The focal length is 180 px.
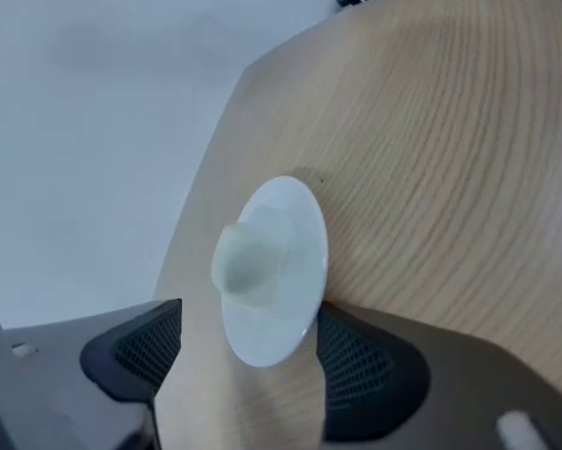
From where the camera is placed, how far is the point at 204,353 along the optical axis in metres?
0.21

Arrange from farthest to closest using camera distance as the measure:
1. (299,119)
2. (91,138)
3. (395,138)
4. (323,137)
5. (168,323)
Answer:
(91,138), (299,119), (323,137), (395,138), (168,323)

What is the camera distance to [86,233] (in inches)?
15.58

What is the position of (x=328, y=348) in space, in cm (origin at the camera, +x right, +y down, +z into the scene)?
(2.4, 5.8, 7.8)

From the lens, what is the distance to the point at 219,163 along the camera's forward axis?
13.44 inches

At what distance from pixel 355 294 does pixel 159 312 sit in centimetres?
9.7

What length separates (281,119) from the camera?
201mm

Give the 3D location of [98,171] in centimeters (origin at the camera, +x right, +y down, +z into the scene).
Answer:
(-50.1, -14.7, 34.8)

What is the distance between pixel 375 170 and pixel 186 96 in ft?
1.67

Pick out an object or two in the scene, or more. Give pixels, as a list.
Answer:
- plate [281,285]

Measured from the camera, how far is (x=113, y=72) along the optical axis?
254 mm

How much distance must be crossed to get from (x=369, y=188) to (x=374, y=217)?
0.060 ft

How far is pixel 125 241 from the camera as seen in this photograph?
0.47 meters

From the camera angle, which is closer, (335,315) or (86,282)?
(335,315)

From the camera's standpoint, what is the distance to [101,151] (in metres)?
0.33

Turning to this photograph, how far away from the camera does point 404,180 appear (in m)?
0.09

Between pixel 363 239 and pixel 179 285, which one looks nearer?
pixel 363 239

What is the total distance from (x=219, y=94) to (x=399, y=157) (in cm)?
50.7
